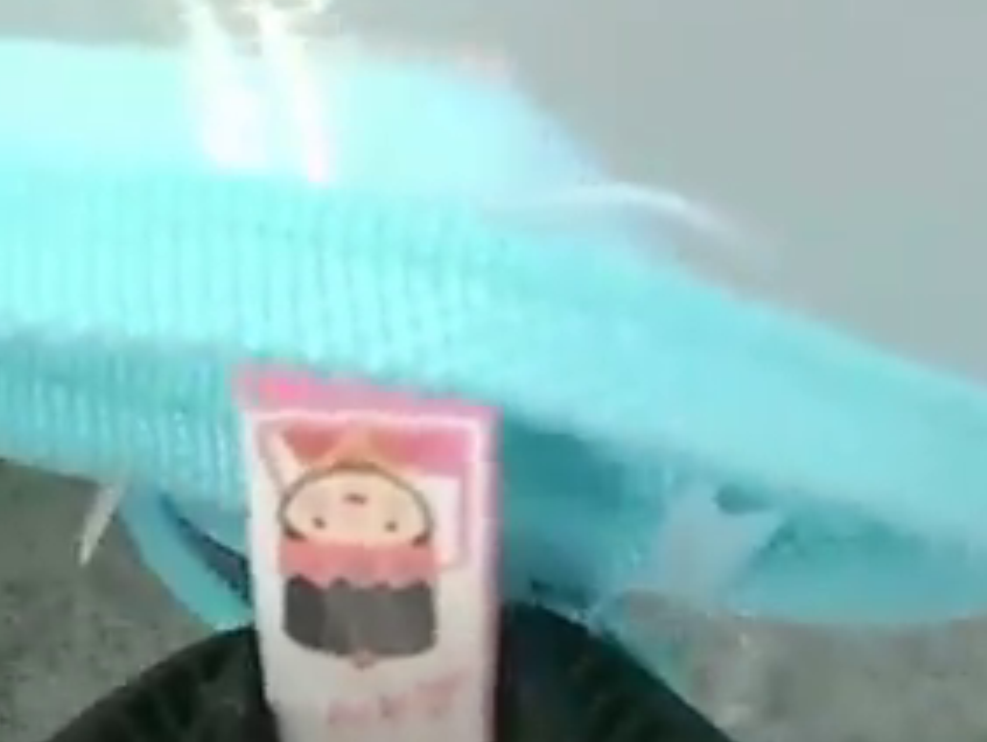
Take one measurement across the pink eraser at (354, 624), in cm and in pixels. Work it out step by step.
Real size ~ 1.8 cm
Opposite edges: (258, 626), (499, 622)
Size in pixels = sqrt((499 - 258)**2 + (626 - 622)**2) = 241 px
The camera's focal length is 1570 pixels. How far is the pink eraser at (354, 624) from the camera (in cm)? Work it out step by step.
Depth = focal length * real size / size in pixels = 1570 * 1.8 / 241 = 11.7 cm
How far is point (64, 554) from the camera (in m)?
0.214
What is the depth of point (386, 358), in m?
0.097
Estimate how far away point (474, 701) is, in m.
0.123
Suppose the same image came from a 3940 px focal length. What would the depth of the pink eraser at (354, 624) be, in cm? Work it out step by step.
Depth = focal length * real size / size in pixels = 3940 * 1.8 / 241 = 29.4 cm
